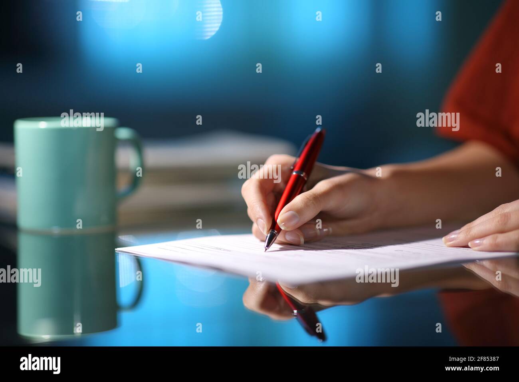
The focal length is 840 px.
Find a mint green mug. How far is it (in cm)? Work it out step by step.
Location: (70, 173)
Edges: (21, 228), (117, 120)
Size in pixels = √((117 - 21)² + (228 - 120)²) = 144 px
Physical size ≈ 12.0 cm
Distance = focal length × physical size / size in pixels = 840 × 12.0 / 144 = 70.0 cm
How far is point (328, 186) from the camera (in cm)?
65.5
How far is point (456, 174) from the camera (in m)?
0.79
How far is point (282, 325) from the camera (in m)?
0.47
